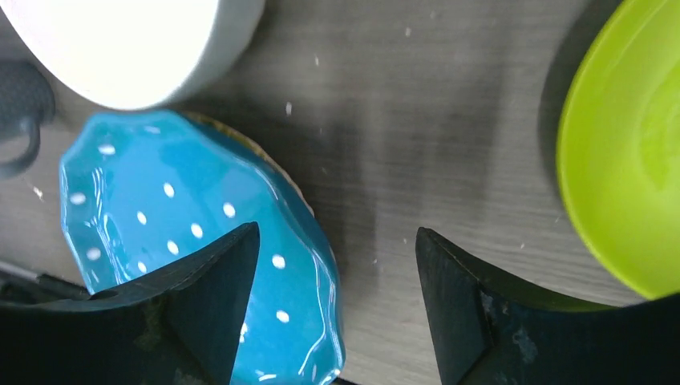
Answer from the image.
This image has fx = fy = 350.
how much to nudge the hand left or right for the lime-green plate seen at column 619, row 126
10.5 cm right
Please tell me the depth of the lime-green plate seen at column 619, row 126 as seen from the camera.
12.6 cm
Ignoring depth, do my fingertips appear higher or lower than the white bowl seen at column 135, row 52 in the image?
lower
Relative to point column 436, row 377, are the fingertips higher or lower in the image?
higher
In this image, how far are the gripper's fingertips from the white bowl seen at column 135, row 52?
10.3 cm
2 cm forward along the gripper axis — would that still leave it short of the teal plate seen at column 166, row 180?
yes
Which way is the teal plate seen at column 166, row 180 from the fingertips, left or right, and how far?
9.3 cm left
